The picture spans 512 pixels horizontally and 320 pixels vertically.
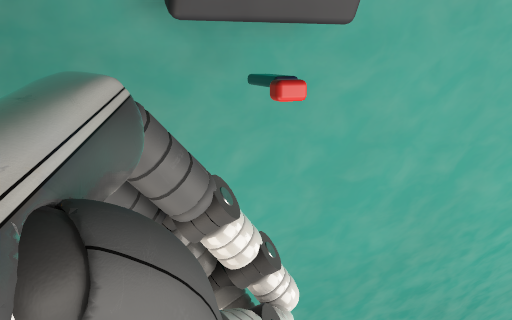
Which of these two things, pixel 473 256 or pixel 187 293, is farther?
pixel 473 256

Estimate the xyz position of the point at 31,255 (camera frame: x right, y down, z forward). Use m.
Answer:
(-0.043, 0.018, 0.093)

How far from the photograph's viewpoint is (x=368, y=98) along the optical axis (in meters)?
0.479

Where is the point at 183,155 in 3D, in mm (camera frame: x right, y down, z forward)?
(-28, -2, 189)

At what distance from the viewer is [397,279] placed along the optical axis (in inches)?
30.37

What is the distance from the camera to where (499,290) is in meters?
0.942

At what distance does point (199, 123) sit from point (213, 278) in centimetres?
22.4

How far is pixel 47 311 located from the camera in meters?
0.092

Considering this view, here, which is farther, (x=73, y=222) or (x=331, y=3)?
(x=331, y=3)

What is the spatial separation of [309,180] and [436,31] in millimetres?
199

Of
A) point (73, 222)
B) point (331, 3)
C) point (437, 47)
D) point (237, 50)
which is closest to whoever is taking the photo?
point (73, 222)

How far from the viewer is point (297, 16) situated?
0.340 meters

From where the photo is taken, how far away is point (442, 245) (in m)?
0.740

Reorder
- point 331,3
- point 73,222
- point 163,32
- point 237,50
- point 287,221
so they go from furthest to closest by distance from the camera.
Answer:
point 287,221 > point 237,50 > point 163,32 > point 331,3 > point 73,222

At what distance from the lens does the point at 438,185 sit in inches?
24.58

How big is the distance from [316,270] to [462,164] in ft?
0.785

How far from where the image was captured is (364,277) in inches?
28.82

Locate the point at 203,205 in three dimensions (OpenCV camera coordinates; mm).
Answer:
(-21, 18, 196)

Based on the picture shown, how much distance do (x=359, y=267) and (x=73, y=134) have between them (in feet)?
2.094

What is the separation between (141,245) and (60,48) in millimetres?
285

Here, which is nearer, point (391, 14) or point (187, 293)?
point (187, 293)

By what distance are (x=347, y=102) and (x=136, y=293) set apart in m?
0.397

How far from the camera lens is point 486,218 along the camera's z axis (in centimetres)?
72.6
